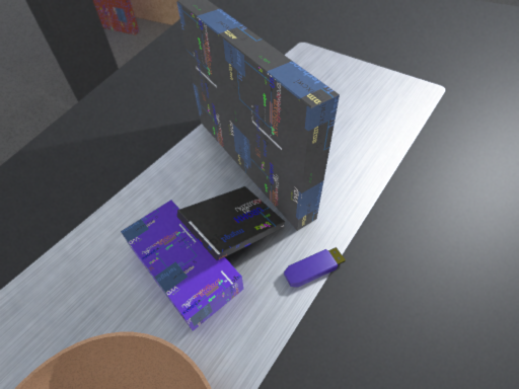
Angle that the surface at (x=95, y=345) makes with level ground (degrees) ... 83°
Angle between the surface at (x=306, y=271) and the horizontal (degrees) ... 1°
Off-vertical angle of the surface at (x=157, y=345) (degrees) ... 9°
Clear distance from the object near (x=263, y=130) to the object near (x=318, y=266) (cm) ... 2.9cm
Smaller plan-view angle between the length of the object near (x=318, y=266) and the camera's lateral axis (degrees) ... 25°
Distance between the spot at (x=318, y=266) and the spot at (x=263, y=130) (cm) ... 11.8cm
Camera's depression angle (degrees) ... 51°
